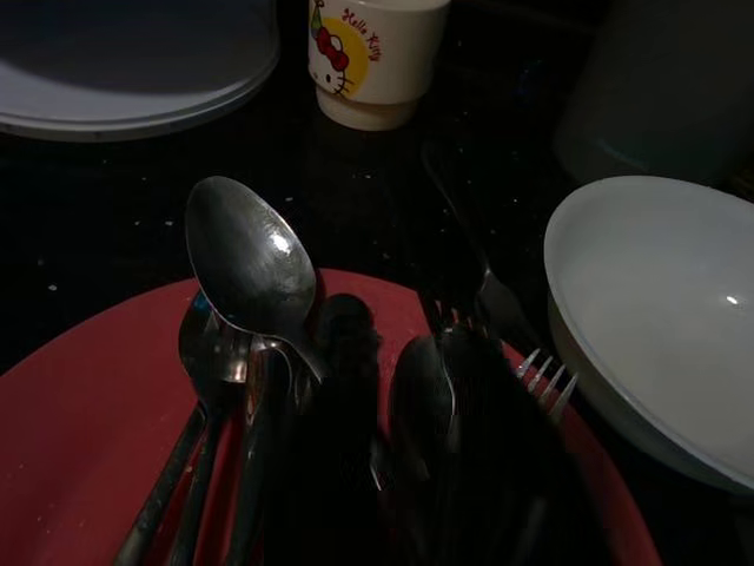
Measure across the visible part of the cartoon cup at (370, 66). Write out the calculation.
Physical size ≈ 7.7 cm
Edges: (309, 66), (432, 66)
Size in pixels = 432 - 309 = 123 px
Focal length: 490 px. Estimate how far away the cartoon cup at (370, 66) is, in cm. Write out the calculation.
Distance from the camera = focal length · physical size / size in pixels = 490 · 7.7 / 123 = 30.7 cm
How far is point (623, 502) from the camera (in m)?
0.16
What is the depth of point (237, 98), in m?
0.31
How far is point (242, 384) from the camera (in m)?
0.16
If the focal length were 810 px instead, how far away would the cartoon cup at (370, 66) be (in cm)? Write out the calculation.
Distance from the camera = focal length · physical size / size in pixels = 810 · 7.7 / 123 = 50.7 cm
